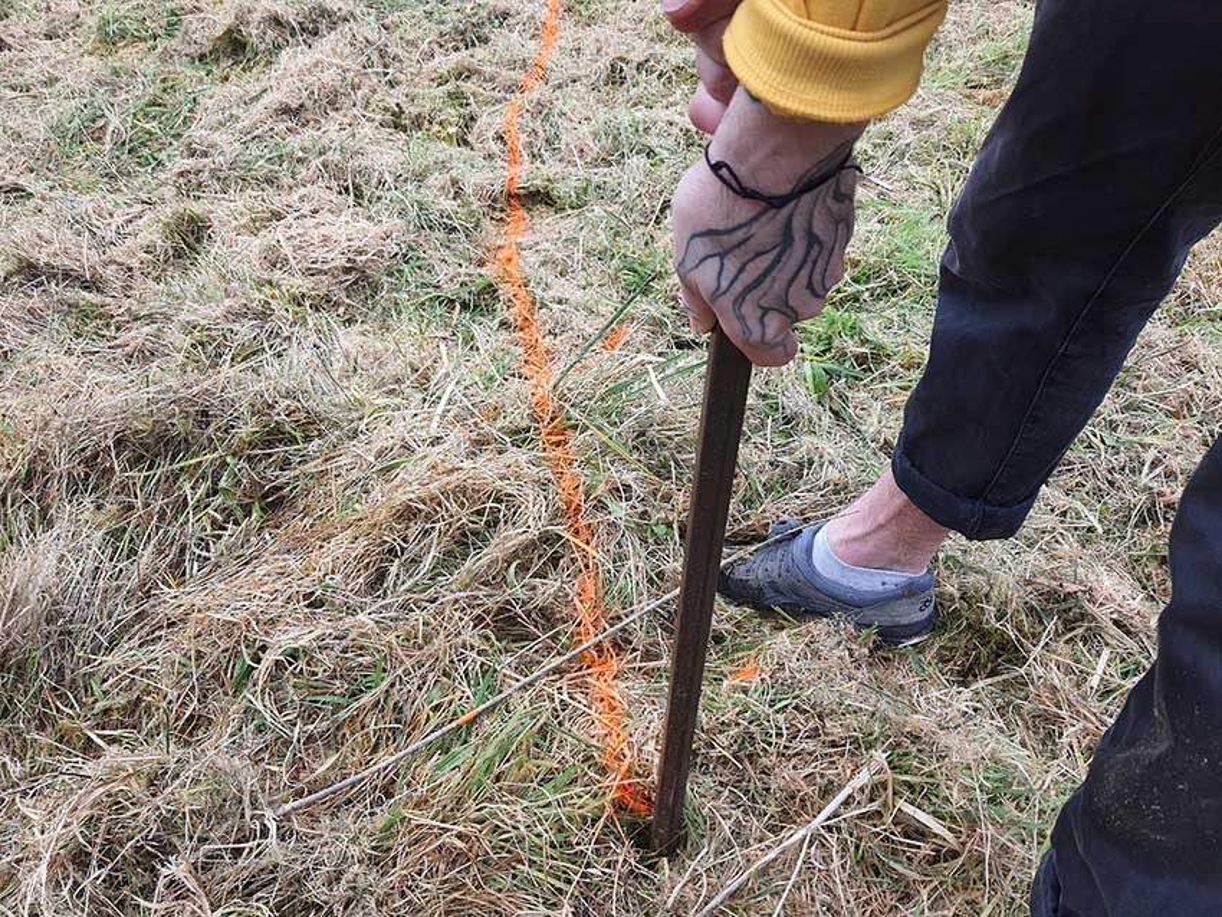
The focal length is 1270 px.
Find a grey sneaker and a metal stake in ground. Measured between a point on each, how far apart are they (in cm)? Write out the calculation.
Grey sneaker: pixel (821, 594), depth ≈ 137.9 cm
Metal stake in ground: pixel (699, 578), depth ≈ 97.6 cm
Offset in the image plane ≈ 17.0 cm
Depth offset = 137.9 − 97.6 = 40.3 cm
Total distance = √(offset in the image plane² + depth offset²) = √(17.0² + 40.3²) = 43.7 cm
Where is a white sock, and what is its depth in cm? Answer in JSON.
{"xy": [851, 571], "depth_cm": 136.2}
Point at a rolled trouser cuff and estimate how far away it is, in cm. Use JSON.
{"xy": [956, 505], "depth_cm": 122.3}
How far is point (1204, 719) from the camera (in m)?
0.84
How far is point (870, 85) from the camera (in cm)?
77.0
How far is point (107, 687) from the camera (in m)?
1.35
